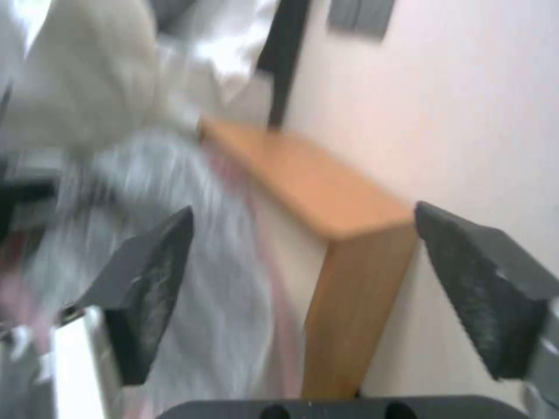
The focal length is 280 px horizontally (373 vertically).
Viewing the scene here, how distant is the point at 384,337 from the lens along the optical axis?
0.675 m

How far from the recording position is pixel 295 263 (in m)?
0.439

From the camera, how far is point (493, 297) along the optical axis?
0.269ft

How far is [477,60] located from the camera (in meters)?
0.522

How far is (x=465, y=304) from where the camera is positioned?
9.4 cm

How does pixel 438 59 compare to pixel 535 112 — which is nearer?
pixel 535 112

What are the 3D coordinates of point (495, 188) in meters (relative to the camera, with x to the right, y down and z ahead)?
(0.389, -0.029, 0.505)

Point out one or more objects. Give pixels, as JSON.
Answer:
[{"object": "grey bag", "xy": [191, 280]}]

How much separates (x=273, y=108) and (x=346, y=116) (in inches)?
9.77

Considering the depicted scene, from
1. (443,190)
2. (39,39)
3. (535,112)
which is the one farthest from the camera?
(443,190)

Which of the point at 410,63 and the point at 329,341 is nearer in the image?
the point at 329,341

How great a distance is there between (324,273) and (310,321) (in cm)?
6.3

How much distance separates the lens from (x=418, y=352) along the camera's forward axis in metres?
0.621

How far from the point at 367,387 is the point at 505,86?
0.580 m

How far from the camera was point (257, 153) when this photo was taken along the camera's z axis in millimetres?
546

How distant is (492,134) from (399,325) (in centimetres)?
35.2

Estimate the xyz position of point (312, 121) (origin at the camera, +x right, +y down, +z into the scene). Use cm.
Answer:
(9.2, -18.9, 80.4)

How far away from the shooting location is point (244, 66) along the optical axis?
2.339ft
